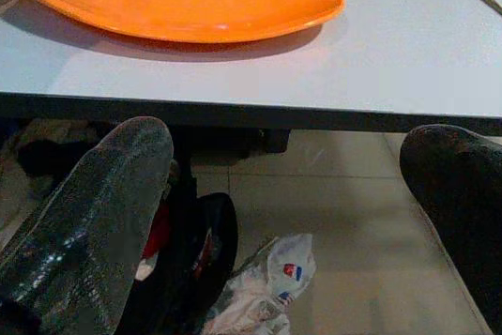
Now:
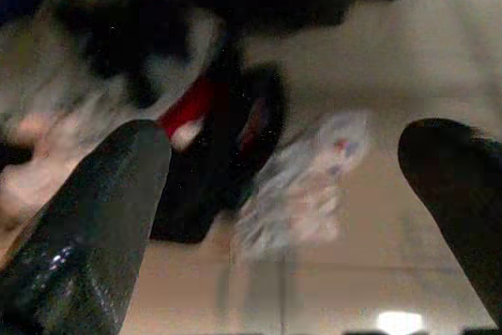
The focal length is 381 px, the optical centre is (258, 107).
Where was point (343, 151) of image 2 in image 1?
[291, 276]
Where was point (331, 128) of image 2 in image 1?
[279, 252]
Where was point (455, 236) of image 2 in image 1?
on the gripper
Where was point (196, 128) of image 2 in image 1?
[151, 264]
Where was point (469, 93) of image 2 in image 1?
[398, 212]
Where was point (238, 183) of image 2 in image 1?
[191, 320]
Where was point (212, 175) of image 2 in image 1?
[166, 313]
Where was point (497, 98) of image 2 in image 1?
[421, 217]
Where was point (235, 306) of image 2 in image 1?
out of view
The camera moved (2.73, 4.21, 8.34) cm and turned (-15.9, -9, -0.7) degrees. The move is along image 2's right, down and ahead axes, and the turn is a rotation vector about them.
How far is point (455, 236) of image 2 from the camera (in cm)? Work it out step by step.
Match in image 1: it moves with the camera, so can't triangulate
Depth by eye ≈ 8.3 cm
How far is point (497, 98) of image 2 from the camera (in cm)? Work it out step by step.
Match in image 1: (421, 217)
Lens distortion: small
Corrected for the turn = (421, 217) rotated by (15.9, 9, 0.7) degrees = (488, 115)
Disparity in y = 115 - 98 = 17 px
Pixels from centre = 115 - 107 = 8 px
Depth = (focal length × move down - pixels from centre × move ahead) / disparity = (381 × 4.21 - 8 × 8.34) / 17 = (1604.01 - 66.72) / 17 = 1537.29 / 17 = 90.4 cm
